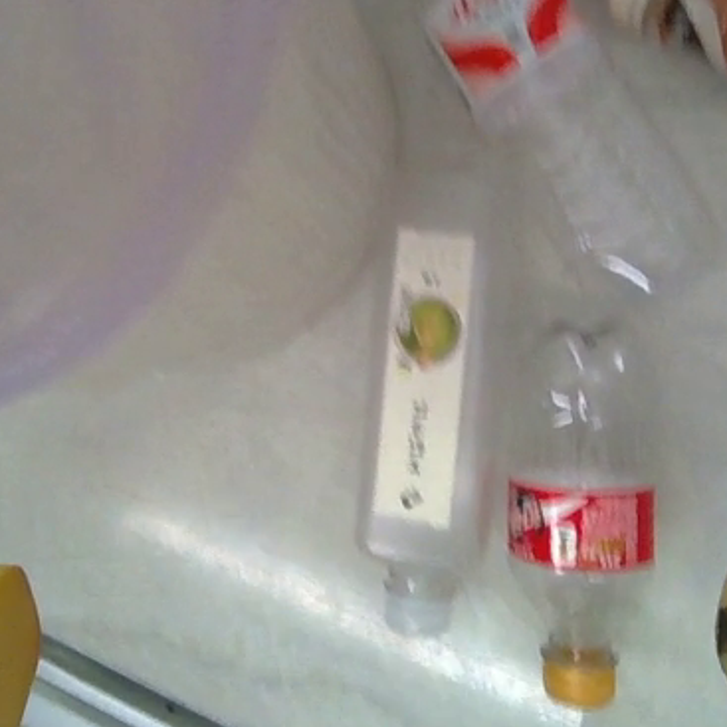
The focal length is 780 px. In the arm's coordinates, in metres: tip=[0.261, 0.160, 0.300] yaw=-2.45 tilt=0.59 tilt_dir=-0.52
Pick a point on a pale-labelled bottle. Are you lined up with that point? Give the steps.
Pale-labelled bottle: pixel (420, 391)
Spot straight below the gripper: (509, 436)
Gap right in the picture ≈ -0.034 m
Gap up in the picture ≈ 0.022 m
Picture right, in the arm's axes = (cos(yaw), sin(yaw)) = (cos(-2.45), sin(-2.45)) = (-0.770, -0.638)
Picture up, in the arm's axes = (-sin(yaw), cos(yaw)) = (0.638, -0.770)
Move = gap right × picture right + gap up × picture up = -0.034 × (-0.770, -0.638) + 0.022 × (0.638, -0.770) = (0.040, 0.005) m
Target = tip + move = (0.261, 0.160) + (0.040, 0.005) = (0.301, 0.165) m
Length of the move = √(0.040² + 0.005²) = 0.040 m
Lined up (within 0.02 m)? 0.040 ≥ 0.02, so no
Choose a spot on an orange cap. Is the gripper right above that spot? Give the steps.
Orange cap: pixel (579, 680)
Spot straight below the gripper: (509, 436)
Gap right in the picture ≈ 0.028 m
Gap up in the picture ≈ -0.098 m
Picture right, in the arm's axes = (cos(yaw), sin(yaw)) = (cos(-2.45), sin(-2.45)) = (-0.770, -0.638)
Picture up, in the arm's axes = (-sin(yaw), cos(yaw)) = (0.638, -0.770)
Move = gap right × picture right + gap up × picture up = 0.028 × (-0.770, -0.638) + (-0.098) × (0.638, -0.770) = (-0.084, 0.058) m
Target = tip + move = (0.261, 0.160) + (-0.084, 0.058) = (0.177, 0.218) m
Length of the move = √((-0.084)² + 0.058²) = 0.102 m
Lined up (within 0.02 m)? 0.102 ≥ 0.02, so no
